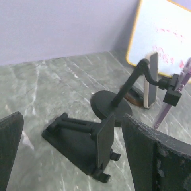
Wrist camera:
Input: how far in front of the tool tip is the small stand @ (85, 143), along the approach
Answer in a sentence.
Output: The small stand @ (85, 143) is 58 millimeters ahead.
Input: sideways offset the arm stand @ (112, 105) vs gripper
Reply in plain English.
Output: 87 millimeters to the right to line up with the arm stand @ (112, 105).
Input: Give the lateral move that would center the gripper on the small stand @ (85, 143). Tell me briefly.
Output: Something like 19 millimeters to the right.
Input: How much reach is still needed along the approach axis to get level with the arm stand @ (112, 105)? Tell me briefly.
Output: About 172 millimeters.
